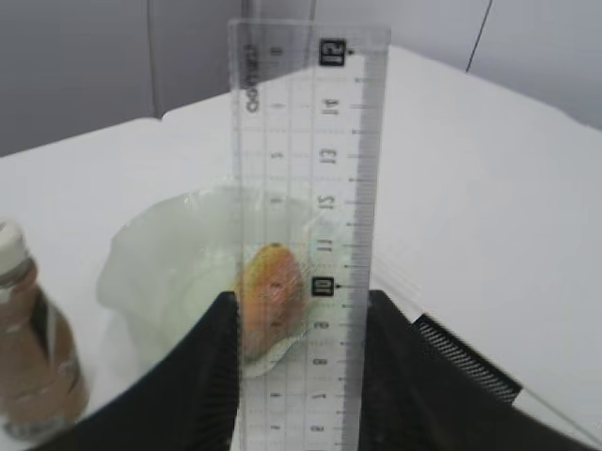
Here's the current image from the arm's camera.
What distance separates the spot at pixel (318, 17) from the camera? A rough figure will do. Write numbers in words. One thousand two hundred forty-nine millimetres.
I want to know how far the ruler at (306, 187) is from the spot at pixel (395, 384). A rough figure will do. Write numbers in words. Forty-four millimetres.
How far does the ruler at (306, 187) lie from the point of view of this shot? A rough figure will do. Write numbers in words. One hundred two millimetres.
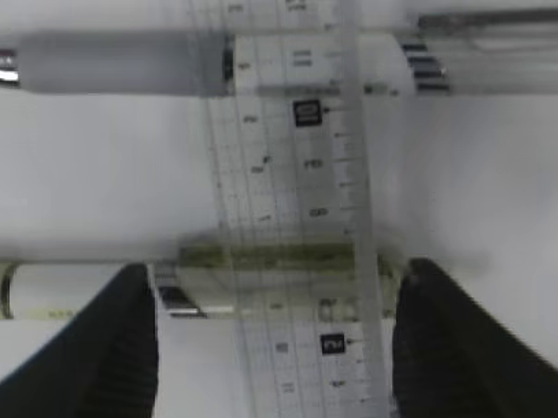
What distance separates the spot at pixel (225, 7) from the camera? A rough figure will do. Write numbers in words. One hundred nineteen millimetres.
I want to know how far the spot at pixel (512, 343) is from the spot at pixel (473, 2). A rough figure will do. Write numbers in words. Sixty-five millimetres.
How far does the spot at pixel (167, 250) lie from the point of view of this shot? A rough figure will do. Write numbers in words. One hundred forty-nine millimetres.
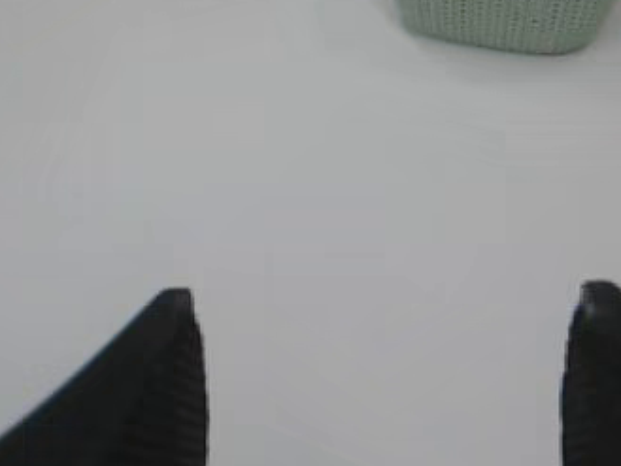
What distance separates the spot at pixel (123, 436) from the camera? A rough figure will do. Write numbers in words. Ninety millimetres.
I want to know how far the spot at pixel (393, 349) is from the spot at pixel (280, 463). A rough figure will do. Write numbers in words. Seventy-one millimetres.
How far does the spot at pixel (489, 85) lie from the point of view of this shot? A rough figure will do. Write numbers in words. Five hundred twenty-seven millimetres.
